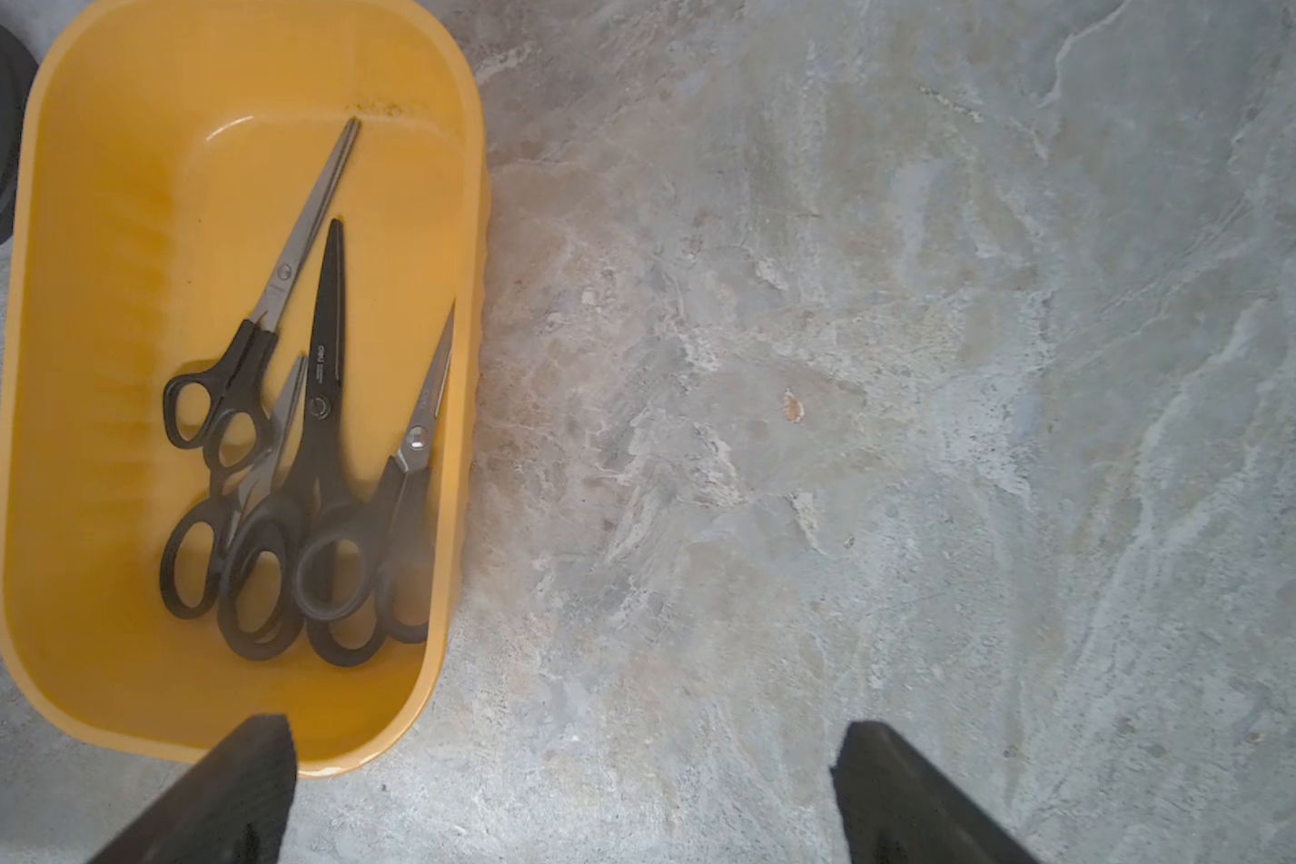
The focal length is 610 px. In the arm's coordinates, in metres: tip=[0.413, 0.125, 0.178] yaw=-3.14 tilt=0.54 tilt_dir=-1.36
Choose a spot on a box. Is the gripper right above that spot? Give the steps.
Box: at (93, 291)
Spot straight below the gripper: (613, 552)
Offset right in the picture ≈ -0.205 m
Offset up in the picture ≈ 0.097 m
Picture right, in the arm's axes = (cos(yaw), sin(yaw)) = (cos(-3.14), sin(-3.14)) = (-1.000, -0.002)
Picture up, in the arm's axes = (-sin(yaw), cos(yaw)) = (0.002, -1.000)
Move = offset right * picture right + offset up * picture up = -0.205 * (-1.000, -0.002) + 0.097 * (0.002, -1.000) = (0.205, -0.097) m
Goal = tip + move = (0.413, 0.125) + (0.205, -0.097) = (0.618, 0.028) m
Length of the move = sqrt(0.205^2 + (-0.097)^2) = 0.227 m
Lined up (within 0.02 m)? 0.227 >= 0.02, so no
